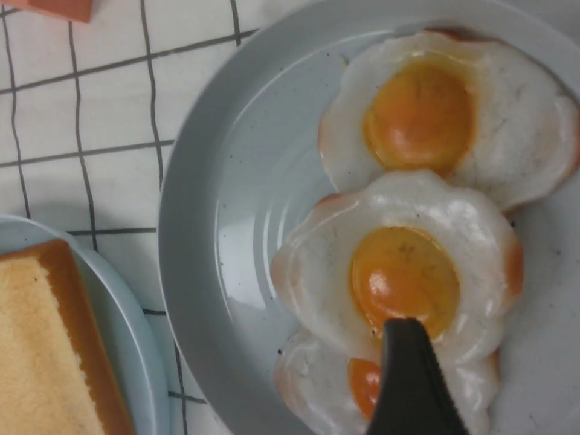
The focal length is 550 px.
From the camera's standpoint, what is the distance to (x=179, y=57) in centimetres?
24.1

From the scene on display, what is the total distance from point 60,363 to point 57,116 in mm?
123

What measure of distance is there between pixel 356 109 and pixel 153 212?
0.365 feet

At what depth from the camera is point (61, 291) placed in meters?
0.246

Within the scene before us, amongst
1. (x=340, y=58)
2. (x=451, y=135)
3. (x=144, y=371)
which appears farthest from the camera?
(x=144, y=371)

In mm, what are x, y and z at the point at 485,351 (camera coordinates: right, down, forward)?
(61, 42, 170)

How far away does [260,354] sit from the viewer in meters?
0.227

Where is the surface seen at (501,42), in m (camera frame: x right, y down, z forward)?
(0.066, -0.055, 0.173)

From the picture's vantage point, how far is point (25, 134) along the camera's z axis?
29.5cm

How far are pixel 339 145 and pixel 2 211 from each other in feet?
0.693

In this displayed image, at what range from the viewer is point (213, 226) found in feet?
0.772

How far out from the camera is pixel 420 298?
0.172m

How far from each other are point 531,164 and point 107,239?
0.196 m

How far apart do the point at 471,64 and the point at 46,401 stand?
24.2cm

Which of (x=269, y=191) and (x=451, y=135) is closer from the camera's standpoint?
(x=451, y=135)

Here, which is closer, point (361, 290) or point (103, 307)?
point (361, 290)

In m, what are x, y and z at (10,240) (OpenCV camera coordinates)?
(-0.149, 0.012, 0.294)

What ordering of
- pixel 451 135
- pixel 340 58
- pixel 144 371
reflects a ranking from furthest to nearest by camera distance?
pixel 144 371 > pixel 340 58 > pixel 451 135

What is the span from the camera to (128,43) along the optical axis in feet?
0.837

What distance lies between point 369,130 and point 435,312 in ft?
0.219

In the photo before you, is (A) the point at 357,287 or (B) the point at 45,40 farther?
(B) the point at 45,40

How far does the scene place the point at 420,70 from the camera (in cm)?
18.2

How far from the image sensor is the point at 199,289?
236mm
